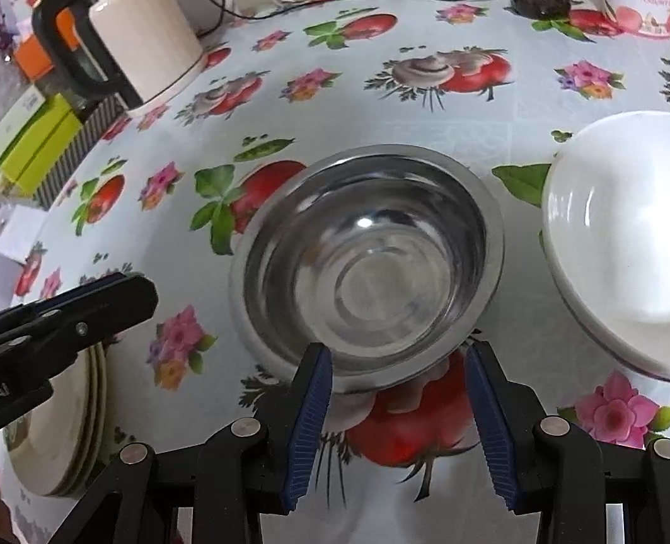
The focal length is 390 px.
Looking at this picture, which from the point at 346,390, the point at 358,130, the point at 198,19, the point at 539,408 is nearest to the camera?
the point at 539,408

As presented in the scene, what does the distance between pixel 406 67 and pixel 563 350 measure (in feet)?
0.863

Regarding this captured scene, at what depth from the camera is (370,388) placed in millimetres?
138

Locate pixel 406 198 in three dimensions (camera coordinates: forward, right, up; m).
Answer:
(0.194, 0.037, 0.038)

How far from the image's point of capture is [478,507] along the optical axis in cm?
13.2

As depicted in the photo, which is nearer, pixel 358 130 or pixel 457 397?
pixel 457 397

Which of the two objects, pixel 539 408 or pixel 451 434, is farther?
pixel 451 434

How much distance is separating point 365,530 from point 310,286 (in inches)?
5.10

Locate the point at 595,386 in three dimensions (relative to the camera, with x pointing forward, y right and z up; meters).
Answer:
(0.136, 0.111, -0.052)

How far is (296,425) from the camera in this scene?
8.5cm

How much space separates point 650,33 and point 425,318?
349 millimetres

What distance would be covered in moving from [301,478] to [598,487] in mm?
62

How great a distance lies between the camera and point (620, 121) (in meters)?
0.114

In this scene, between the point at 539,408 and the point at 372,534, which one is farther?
the point at 372,534

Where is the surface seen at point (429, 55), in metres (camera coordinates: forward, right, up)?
(0.297, 0.078, 0.191)

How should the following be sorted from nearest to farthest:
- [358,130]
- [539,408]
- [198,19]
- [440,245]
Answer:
1. [539,408]
2. [440,245]
3. [358,130]
4. [198,19]

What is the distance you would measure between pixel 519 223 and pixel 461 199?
4.6 cm

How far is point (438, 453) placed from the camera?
5.93 inches

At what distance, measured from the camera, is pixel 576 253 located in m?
0.112

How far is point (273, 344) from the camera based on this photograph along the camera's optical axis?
170 millimetres

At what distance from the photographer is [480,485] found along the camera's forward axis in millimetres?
137

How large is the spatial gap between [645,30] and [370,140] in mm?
292

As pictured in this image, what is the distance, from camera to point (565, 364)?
5.75 inches
